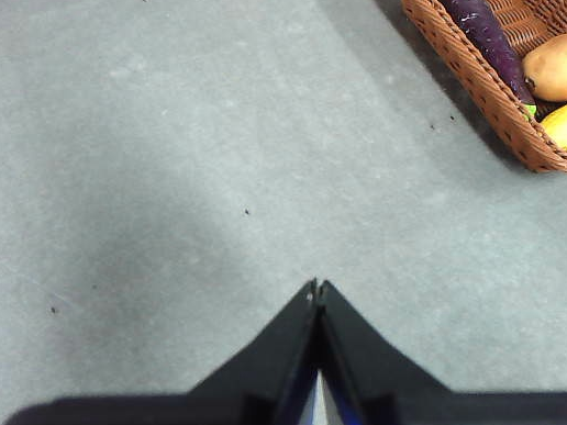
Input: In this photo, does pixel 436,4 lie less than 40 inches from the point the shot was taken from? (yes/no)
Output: yes
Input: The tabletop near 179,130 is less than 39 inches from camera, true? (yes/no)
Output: yes
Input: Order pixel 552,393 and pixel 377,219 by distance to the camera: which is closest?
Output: Pixel 552,393.
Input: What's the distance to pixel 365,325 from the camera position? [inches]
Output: That's 4.0 inches.
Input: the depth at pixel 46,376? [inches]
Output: It's roughly 13.0 inches from the lens.
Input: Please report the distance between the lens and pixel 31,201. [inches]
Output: I'd say 14.9 inches.
